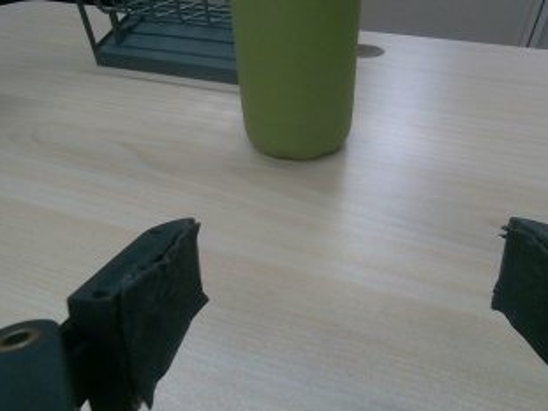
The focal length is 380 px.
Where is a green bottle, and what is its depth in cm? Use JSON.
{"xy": [293, 34], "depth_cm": 18.8}
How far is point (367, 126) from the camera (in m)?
0.276
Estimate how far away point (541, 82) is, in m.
0.356
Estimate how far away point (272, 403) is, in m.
0.123
